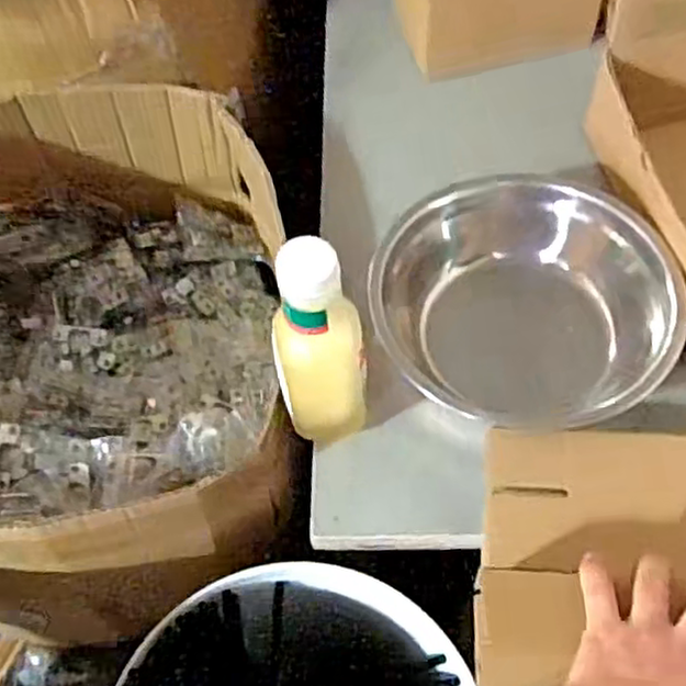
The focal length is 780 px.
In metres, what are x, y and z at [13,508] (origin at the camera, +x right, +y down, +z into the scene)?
(-0.279, 0.142, 0.661)

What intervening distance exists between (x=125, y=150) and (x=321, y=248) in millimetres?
489

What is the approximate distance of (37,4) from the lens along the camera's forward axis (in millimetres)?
796

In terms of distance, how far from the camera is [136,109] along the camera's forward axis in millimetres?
848

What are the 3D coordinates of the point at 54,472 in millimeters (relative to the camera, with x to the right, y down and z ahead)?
(-244, 111, 661)

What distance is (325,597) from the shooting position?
661 millimetres

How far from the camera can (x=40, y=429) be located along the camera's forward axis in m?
0.71

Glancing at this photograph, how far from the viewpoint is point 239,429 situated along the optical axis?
0.68m

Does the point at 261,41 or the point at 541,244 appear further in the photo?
the point at 261,41

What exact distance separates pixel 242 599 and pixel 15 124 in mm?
546

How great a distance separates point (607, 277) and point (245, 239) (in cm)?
45.2

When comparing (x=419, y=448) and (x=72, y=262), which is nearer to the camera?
(x=419, y=448)

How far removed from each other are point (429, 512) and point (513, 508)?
102 mm

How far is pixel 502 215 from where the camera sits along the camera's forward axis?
68.9 centimetres

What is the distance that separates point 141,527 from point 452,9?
23.59 inches

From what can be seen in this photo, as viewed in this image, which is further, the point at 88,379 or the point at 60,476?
the point at 88,379

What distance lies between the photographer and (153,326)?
894 millimetres

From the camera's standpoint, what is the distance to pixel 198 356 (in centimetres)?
87.3

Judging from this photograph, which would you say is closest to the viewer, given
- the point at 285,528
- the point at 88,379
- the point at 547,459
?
the point at 547,459

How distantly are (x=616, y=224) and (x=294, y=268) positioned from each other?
0.31 m

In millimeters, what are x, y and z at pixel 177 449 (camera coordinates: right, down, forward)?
(-148, 97, 696)

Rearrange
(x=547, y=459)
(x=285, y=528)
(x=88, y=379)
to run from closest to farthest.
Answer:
(x=547, y=459)
(x=285, y=528)
(x=88, y=379)

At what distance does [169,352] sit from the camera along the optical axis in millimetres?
869
